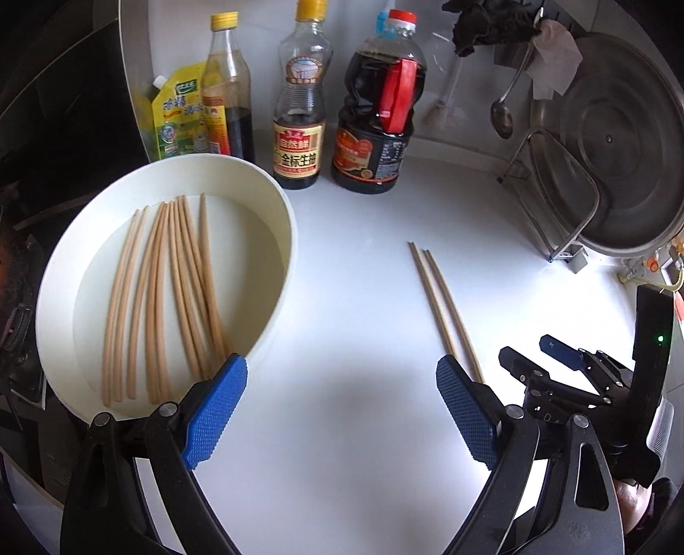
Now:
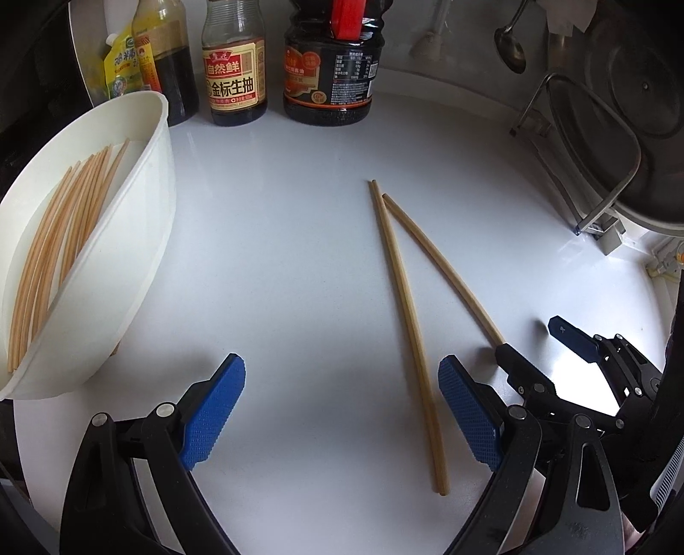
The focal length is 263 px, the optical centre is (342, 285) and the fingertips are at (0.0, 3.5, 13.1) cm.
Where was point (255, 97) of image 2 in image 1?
[315, 168]
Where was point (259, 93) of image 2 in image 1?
[318, 164]
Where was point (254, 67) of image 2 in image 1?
[318, 145]
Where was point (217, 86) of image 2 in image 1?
[287, 157]
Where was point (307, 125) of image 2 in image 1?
[351, 192]
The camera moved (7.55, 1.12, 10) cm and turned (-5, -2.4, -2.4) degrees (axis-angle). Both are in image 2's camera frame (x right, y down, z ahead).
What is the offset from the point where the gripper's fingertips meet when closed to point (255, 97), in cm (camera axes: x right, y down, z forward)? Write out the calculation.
In image 1: (315, 168)
Lens distortion: too large to triangulate
Depth by eye ≈ 21.3 cm
Right of the camera ≈ -9.1 cm
Down from the camera ≈ -19.7 cm
Offset = (right, down, depth) − fingertips = (-9.1, -19.7, 21.3) − (0.0, 3.5, 13.1) = (-9.1, -23.2, 8.2) cm
Between the fingers? no
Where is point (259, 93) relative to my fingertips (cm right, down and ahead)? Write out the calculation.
In image 1: (318, 164)
Lens distortion: too large to triangulate
Depth by eye ≈ 21.2 cm
Right of the camera ≈ -8.7 cm
Down from the camera ≈ -20.2 cm
Offset = (right, down, depth) − fingertips = (-8.7, -20.2, 21.2) − (0.0, 3.5, 13.1) = (-8.7, -23.7, 8.1) cm
Between the fingers? no
